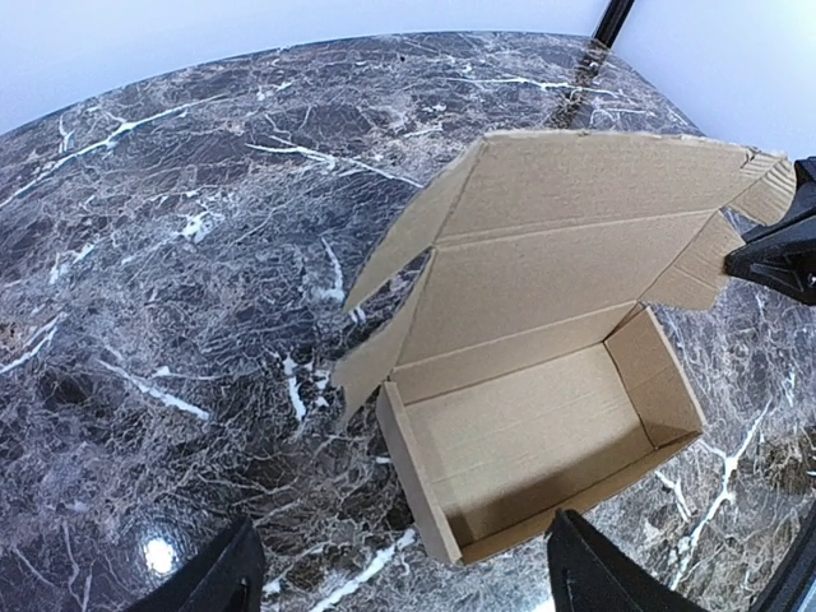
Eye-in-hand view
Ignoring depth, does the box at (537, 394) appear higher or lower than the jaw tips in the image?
Higher.
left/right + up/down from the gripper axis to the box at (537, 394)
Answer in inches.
Right by 3.4 in, down by 2.9 in.
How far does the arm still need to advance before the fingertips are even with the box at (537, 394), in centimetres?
16.0 cm.
